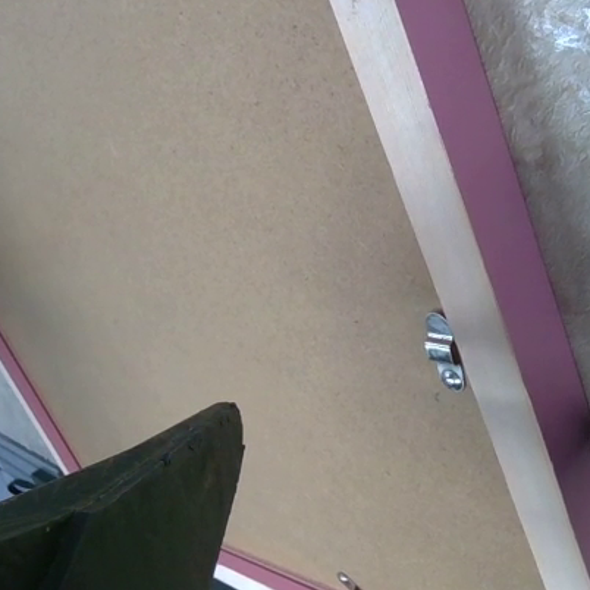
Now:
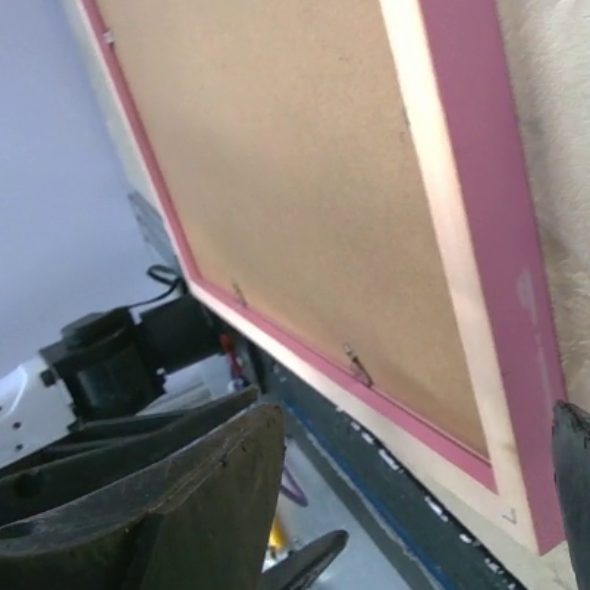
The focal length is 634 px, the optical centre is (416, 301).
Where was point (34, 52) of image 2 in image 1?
out of view
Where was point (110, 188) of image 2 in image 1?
out of view
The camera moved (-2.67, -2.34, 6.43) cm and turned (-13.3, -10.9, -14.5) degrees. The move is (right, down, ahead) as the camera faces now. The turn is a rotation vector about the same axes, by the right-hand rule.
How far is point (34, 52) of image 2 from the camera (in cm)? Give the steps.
Match in image 1: out of view, so can't triangulate
Depth by eye ≈ 68.4 cm
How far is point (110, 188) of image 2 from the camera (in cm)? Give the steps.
Match in image 1: out of view, so can't triangulate
Depth by eye ≈ 78.0 cm
